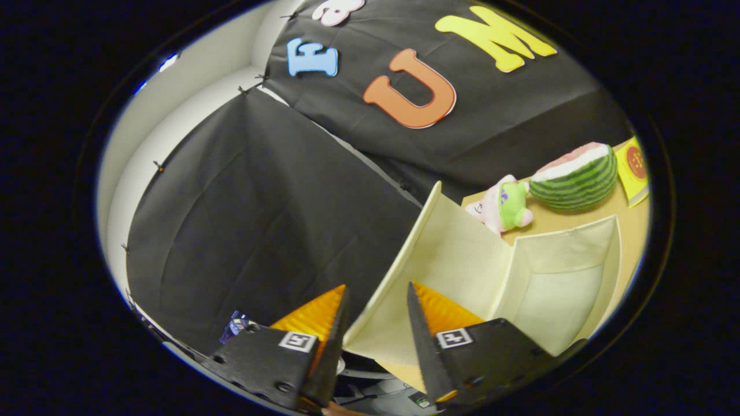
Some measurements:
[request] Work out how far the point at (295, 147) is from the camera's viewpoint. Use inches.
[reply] The depth is 30.0 inches.
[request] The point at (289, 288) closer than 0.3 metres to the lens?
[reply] No.
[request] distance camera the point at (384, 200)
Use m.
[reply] It's 0.885 metres away.
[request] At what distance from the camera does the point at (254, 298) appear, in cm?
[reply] 61.7 centimetres or so.
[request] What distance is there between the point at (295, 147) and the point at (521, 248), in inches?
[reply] My estimate is 35.9 inches.
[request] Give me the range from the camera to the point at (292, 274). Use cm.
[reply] The point at (292, 274) sits about 73.8 centimetres away.
